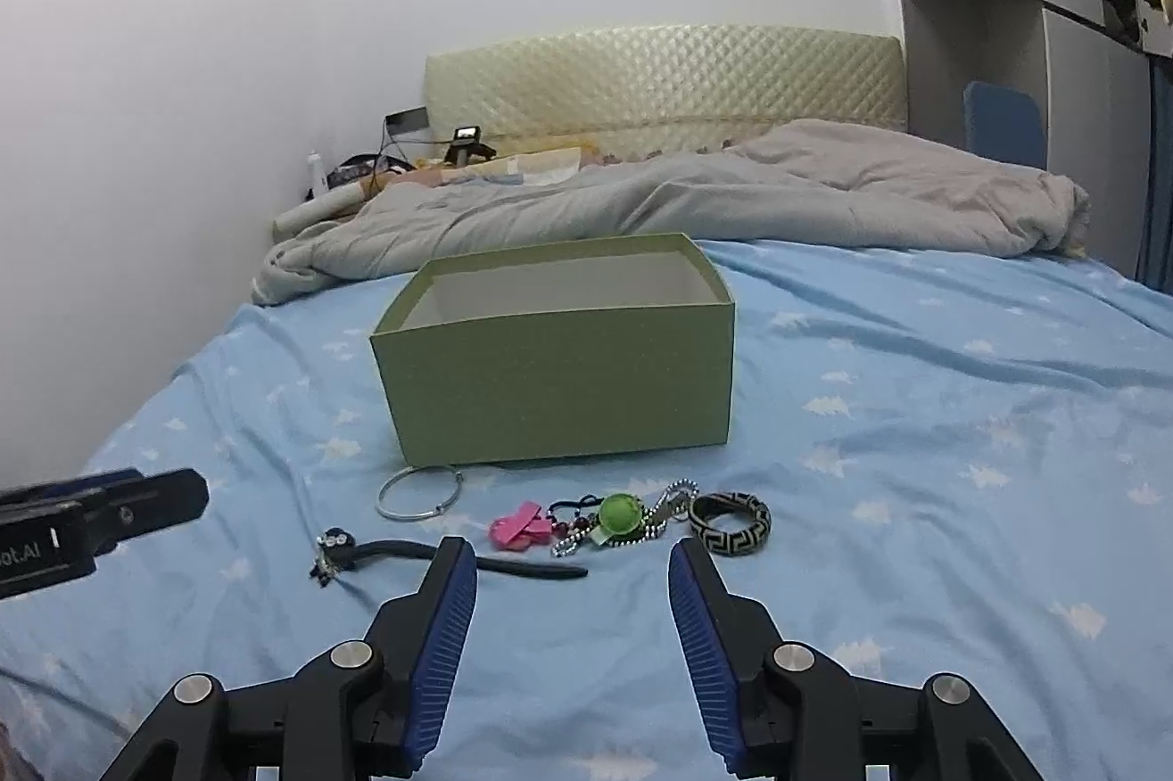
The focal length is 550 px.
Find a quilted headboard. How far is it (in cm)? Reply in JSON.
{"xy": [637, 91], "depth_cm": 160.7}
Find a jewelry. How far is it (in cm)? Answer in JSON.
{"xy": [711, 505], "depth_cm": 31.6}
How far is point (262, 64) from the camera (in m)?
1.30
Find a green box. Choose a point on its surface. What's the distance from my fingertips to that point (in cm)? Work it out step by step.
Where the fingertips would meet: at (568, 561), depth ≈ 12.9 cm
Green box: at (597, 344), depth ≈ 34.0 cm
Forward = object depth − fingertip depth = 34.0 − 12.9 = 21.1 cm
Right of the fingertips ≈ 1.9 cm
Down from the fingertips ≈ -7.7 cm
Distance = √(forward² + right² + down²) = √(21.1² + 1.9² + (-7.7)²) = 22.5 cm
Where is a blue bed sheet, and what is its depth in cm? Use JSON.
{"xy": [1018, 473], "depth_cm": 28.9}
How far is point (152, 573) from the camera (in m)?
0.30
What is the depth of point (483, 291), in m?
0.50
